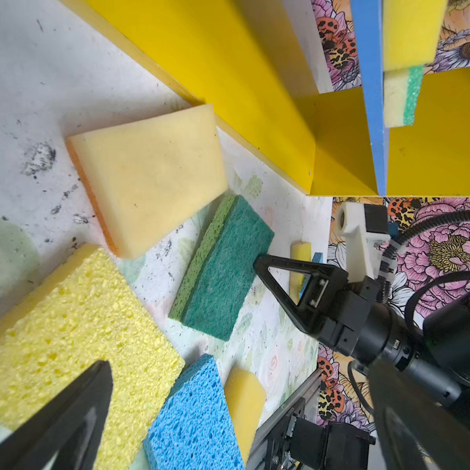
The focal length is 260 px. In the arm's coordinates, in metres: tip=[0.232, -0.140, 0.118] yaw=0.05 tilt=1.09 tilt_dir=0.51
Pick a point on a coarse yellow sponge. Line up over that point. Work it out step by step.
Coarse yellow sponge: pixel (412, 22)
Spot straight below the gripper: (86, 324)
Offset right in the image ≈ 0.081 m
Offset up in the image ≈ 0.143 m
Image right, in the arm's axes = (cos(yaw), sin(yaw)) = (cos(0.05), sin(0.05)) = (0.999, 0.050)
Image up, in the arm's axes = (-sin(yaw), cos(yaw)) = (-0.050, 0.999)
Move = offset right × image right + offset up × image up = 0.081 × (0.999, 0.050) + 0.143 × (-0.050, 0.999) = (0.074, 0.147) m
Goal = tip + move = (0.232, -0.140) + (0.074, 0.147) = (0.306, 0.007) m
Distance to move = √(0.074² + 0.147²) = 0.165 m
Lined up to begin with (within 0.02 m)? 0.165 ≥ 0.02, so no
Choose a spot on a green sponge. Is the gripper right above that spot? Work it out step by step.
Green sponge: pixel (216, 284)
Spot straight below the gripper: (86, 324)
Offset right in the image ≈ 0.115 m
Offset up in the image ≈ -0.007 m (measured in the arm's xy plane; from this camera angle, the point appears above the landing spot)
Image right, in the arm's axes = (cos(yaw), sin(yaw)) = (cos(0.05), sin(0.05)) = (0.999, 0.050)
Image up, in the arm's axes = (-sin(yaw), cos(yaw)) = (-0.050, 0.999)
Move = offset right × image right + offset up × image up = 0.115 × (0.999, 0.050) + (-0.007) × (-0.050, 0.999) = (0.115, -0.001) m
Goal = tip + move = (0.232, -0.140) + (0.115, -0.001) = (0.347, -0.141) m
Distance to move = √(0.115² + (-0.001)²) = 0.115 m
Lined up (within 0.02 m)? 0.115 ≥ 0.02, so no
